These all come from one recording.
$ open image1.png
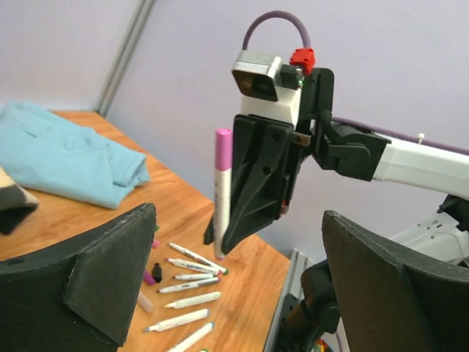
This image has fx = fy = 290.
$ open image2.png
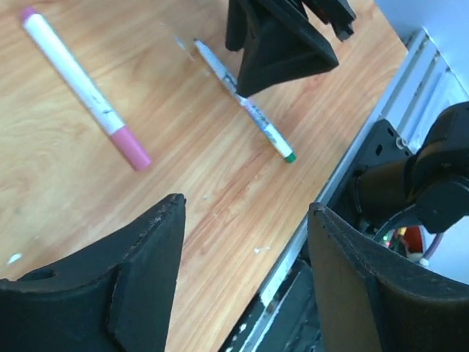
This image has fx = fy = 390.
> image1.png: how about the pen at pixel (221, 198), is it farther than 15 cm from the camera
yes
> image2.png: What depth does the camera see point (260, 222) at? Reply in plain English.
The depth is 31.5 cm.
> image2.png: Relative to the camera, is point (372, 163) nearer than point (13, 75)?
no
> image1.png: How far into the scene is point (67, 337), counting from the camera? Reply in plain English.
Point (67, 337) sits about 7.7 cm away.
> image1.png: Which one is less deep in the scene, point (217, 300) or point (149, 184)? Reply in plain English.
Pretty sure it's point (217, 300).
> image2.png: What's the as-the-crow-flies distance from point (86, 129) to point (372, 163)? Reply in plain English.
27.8 cm
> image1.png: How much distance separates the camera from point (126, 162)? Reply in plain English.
Depth: 64.4 cm.
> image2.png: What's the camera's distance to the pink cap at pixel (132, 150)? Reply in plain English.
Estimated at 26.1 cm.
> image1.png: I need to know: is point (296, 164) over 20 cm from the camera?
yes
